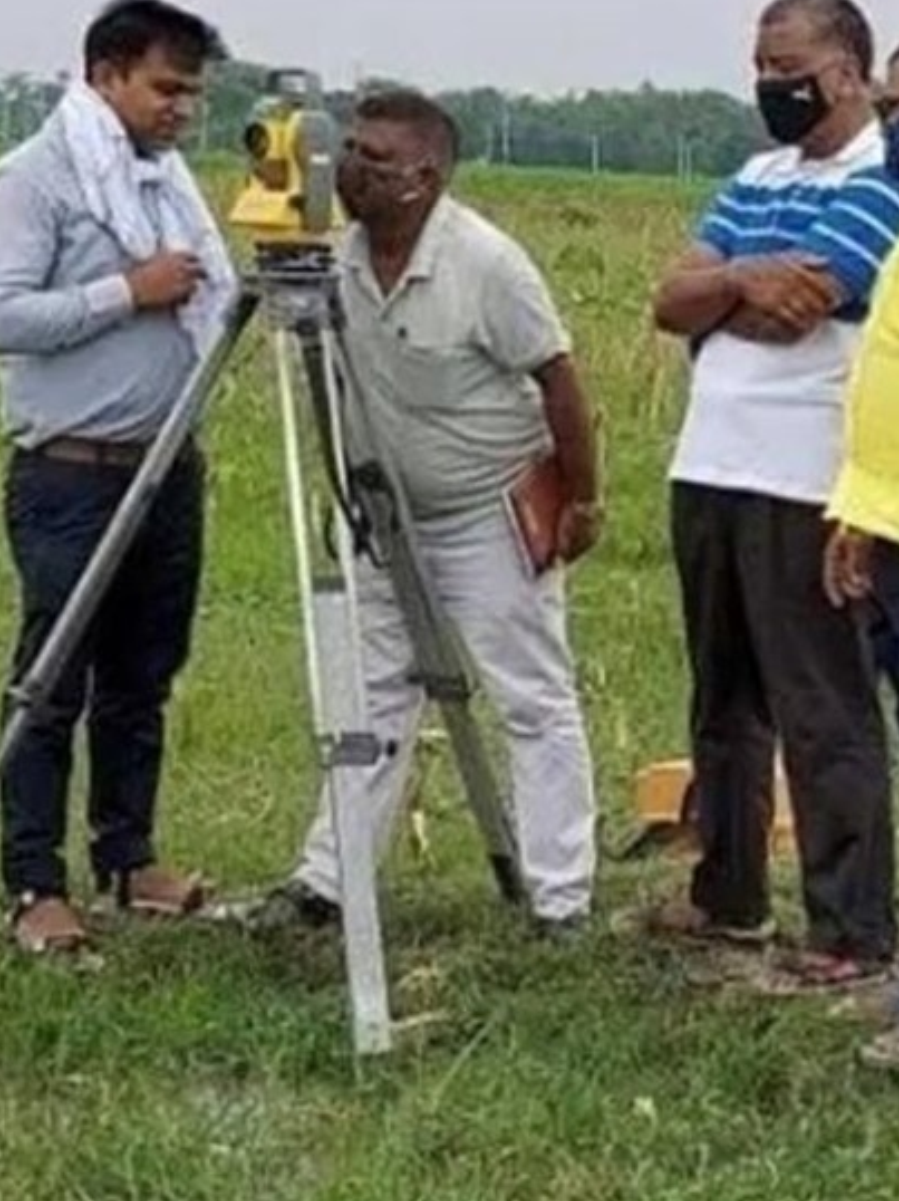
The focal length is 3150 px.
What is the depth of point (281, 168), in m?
5.30
